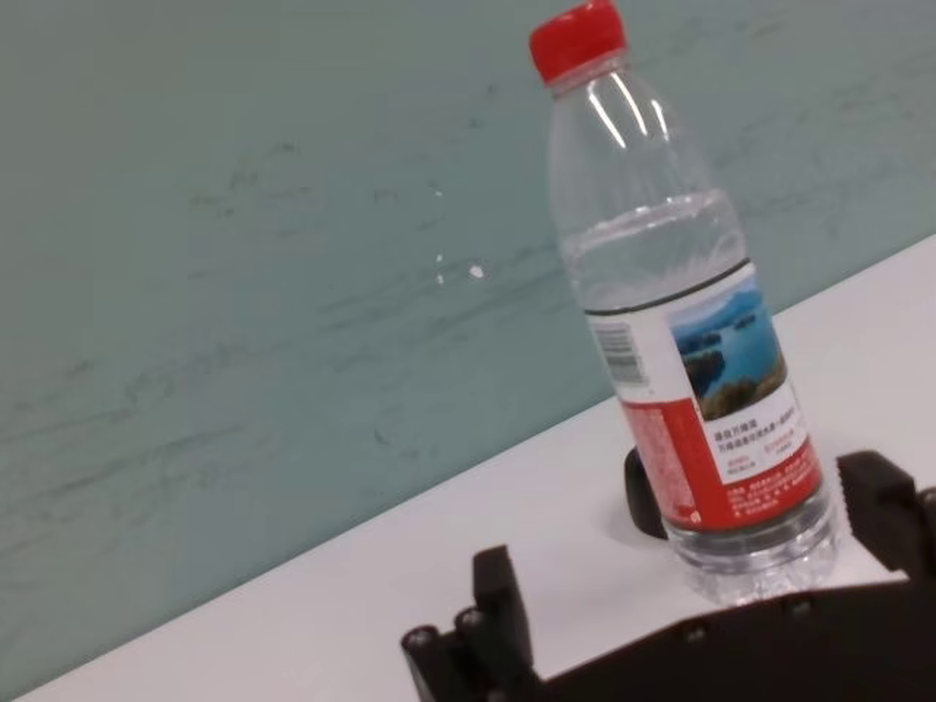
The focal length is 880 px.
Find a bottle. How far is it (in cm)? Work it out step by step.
Location: (651, 240)
Edge pixels: (594, 334), (754, 273)
Span in the image = √((754 − 594)² + (334 − 273)²) = 171 px
Actual span ≈ 5.9 cm
Distance = focal length × actual span ÷ span in the image = 880 × 5.9 ÷ 171 = 30.4 cm
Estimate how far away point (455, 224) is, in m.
0.594
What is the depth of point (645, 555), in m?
0.405
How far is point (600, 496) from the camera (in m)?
0.486
